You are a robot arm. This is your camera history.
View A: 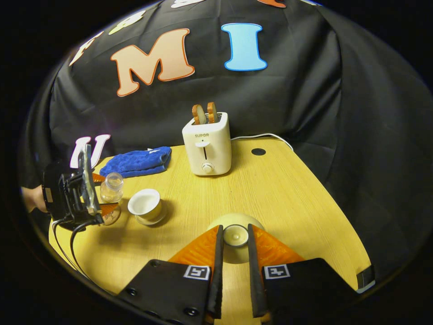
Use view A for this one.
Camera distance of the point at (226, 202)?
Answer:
approximately 14.0 inches
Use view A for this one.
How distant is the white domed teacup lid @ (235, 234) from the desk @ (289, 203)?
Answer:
approximately 9.7 inches
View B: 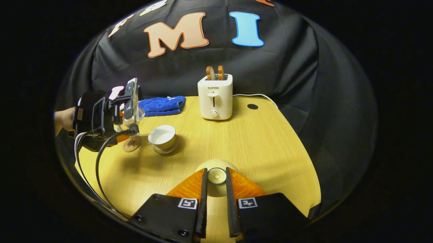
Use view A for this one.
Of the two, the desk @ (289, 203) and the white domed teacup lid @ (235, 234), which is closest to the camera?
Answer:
the white domed teacup lid
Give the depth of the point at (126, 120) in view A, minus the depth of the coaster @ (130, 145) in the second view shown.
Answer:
12.6 inches
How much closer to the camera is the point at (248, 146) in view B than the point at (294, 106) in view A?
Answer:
7.2 inches
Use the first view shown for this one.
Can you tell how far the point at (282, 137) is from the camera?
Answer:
approximately 23.7 inches
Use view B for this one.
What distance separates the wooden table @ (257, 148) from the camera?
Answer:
approximately 12.2 inches
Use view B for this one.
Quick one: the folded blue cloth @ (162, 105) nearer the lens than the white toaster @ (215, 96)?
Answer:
no
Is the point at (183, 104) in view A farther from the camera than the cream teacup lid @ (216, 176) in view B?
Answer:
yes
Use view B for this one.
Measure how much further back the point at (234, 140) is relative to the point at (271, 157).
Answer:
approximately 2.8 inches
